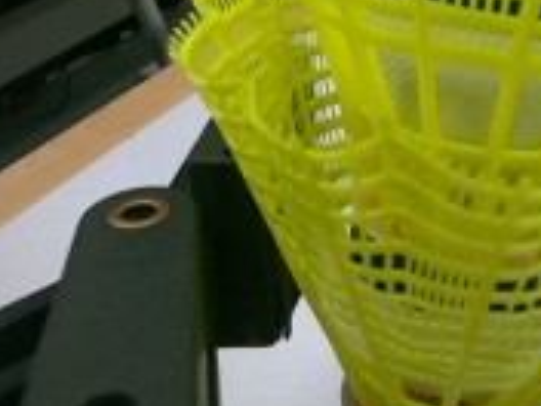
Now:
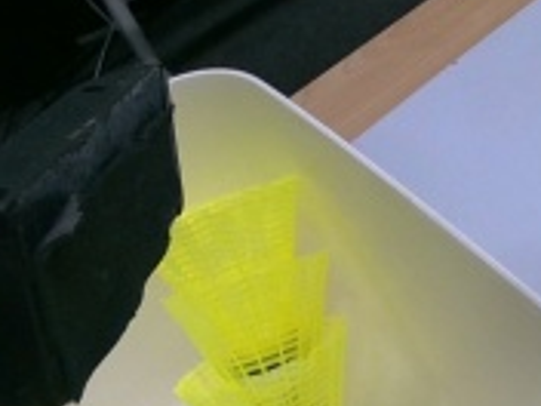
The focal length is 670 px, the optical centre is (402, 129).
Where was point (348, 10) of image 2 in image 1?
hidden
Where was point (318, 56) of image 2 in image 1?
hidden
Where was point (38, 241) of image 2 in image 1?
on the gripper
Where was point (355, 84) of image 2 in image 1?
[32, 174]
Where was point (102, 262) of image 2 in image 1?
on the gripper
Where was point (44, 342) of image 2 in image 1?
on the gripper
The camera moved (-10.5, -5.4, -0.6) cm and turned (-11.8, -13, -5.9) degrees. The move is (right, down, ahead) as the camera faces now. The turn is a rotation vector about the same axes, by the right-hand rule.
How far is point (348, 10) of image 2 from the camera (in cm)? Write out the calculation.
Match in image 1: hidden, so can't triangulate
Estimated depth ≈ 180.8 cm
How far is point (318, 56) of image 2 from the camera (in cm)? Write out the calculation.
Match in image 1: hidden, so can't triangulate
Estimated depth ≈ 169.1 cm
